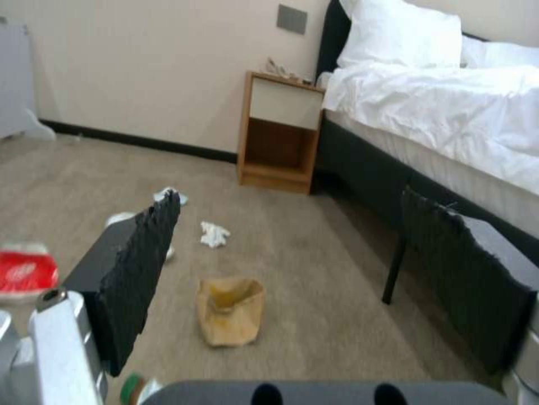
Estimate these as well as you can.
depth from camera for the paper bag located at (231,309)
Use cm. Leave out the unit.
67.0
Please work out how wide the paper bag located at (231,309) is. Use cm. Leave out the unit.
15.8
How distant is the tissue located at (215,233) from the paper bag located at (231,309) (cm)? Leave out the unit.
34.4
